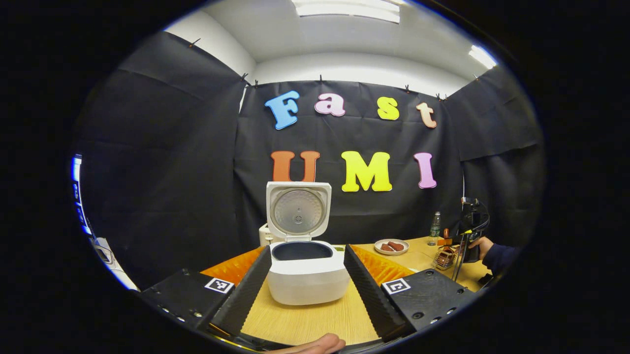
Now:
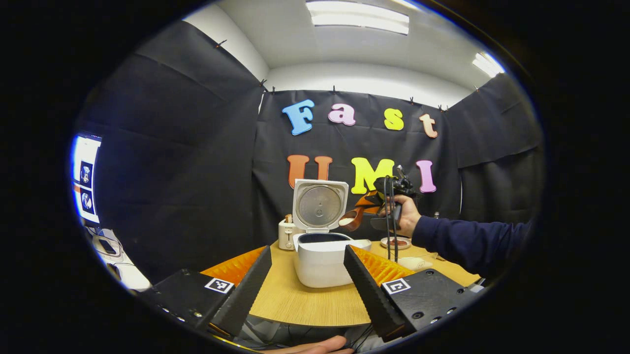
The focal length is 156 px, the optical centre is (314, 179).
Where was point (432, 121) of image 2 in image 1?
[430, 110]
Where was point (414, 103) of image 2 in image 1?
[409, 92]
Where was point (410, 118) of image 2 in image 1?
[406, 107]
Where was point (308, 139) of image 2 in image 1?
[293, 133]
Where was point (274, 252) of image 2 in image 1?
hidden
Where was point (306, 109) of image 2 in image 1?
[290, 101]
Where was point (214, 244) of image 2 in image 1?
[200, 249]
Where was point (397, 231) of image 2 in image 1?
moved
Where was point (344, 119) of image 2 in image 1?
[332, 109]
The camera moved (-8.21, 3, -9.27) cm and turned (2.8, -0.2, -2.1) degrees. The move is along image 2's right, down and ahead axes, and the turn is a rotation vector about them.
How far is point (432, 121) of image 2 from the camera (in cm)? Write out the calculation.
Same point in image 1: (430, 110)
Lens distortion: too large to triangulate
Depth ≈ 108.5 cm
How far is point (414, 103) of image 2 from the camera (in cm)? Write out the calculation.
Same point in image 1: (409, 92)
Lens distortion: too large to triangulate
Depth ≈ 113.0 cm
